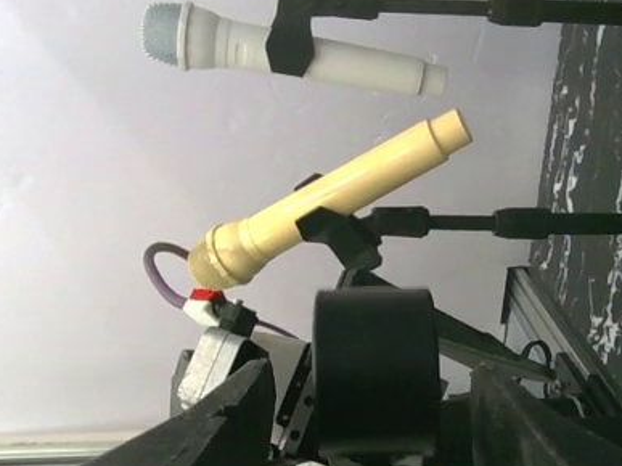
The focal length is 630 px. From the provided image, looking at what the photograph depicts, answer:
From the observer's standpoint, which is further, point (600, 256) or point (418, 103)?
point (418, 103)

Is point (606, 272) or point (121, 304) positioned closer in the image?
point (606, 272)

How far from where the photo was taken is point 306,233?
0.449m

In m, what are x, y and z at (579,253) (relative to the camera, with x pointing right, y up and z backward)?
(0.293, -0.021, -0.665)

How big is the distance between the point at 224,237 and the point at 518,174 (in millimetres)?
504

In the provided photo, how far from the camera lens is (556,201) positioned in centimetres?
73.4

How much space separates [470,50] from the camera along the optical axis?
0.783 metres

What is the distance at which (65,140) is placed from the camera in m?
0.844

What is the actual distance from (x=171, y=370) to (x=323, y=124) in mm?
436

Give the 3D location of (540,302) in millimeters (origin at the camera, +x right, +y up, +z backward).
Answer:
(295, -89, -780)

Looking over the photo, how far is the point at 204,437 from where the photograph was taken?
94mm

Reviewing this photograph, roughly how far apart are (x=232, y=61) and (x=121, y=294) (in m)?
0.520

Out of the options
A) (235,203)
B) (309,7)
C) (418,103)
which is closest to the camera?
(309,7)

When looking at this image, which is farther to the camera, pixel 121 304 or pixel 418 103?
pixel 121 304

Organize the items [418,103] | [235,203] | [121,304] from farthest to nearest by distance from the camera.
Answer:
[121,304], [235,203], [418,103]

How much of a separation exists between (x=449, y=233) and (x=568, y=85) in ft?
0.858

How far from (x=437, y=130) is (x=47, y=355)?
0.766m

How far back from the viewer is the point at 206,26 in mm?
485

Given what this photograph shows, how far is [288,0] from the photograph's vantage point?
477 millimetres

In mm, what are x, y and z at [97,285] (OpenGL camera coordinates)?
(-299, -75, -917)

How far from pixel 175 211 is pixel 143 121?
12.2 cm

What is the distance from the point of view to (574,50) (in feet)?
2.257

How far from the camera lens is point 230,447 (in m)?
0.104
